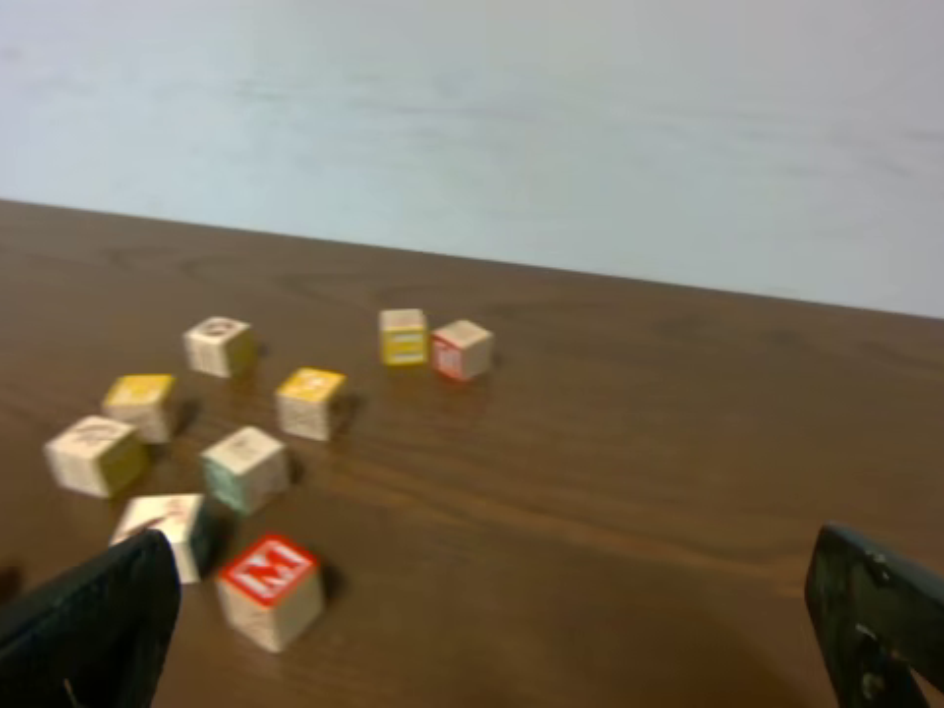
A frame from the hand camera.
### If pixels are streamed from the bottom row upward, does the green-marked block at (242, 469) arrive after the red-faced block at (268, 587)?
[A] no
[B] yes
B

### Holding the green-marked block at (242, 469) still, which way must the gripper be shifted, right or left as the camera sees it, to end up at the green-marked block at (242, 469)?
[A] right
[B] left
B

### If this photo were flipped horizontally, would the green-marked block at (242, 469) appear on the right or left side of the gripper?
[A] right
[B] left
A

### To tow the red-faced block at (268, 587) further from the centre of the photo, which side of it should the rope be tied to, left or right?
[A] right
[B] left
B

